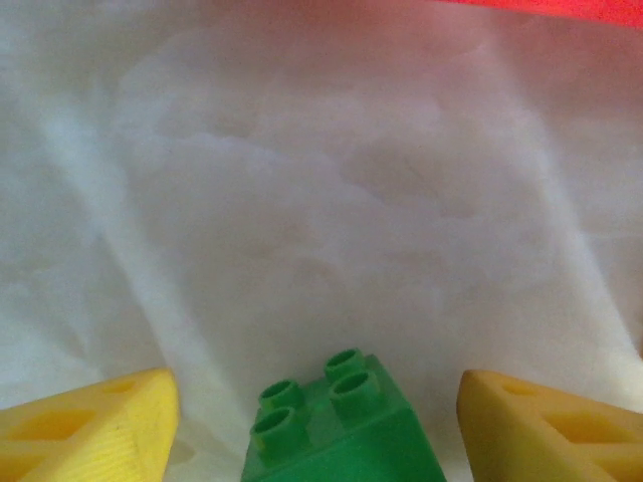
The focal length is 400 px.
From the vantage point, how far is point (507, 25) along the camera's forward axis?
0.099 m

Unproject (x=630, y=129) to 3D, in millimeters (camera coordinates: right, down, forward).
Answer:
(81, -30, 101)

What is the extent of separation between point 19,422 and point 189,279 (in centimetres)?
4.1

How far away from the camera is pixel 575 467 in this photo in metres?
0.055

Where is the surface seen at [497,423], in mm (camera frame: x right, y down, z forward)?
(35, 35, 76)

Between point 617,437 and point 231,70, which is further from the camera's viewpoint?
point 231,70

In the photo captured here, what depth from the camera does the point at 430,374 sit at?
9.8 cm

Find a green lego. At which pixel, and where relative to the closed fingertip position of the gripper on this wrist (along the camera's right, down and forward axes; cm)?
(342, 422), offset (0.4, -0.2, -2.4)

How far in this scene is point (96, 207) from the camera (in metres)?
0.094

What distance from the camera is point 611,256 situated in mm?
100

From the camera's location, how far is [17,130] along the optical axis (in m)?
0.093

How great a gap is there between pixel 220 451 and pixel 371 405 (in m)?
0.046

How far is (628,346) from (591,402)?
39 mm

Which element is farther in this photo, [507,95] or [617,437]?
[507,95]

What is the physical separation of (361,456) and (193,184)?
0.069m

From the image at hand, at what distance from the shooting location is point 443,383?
9.8 cm

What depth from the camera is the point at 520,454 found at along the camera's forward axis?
0.220 feet
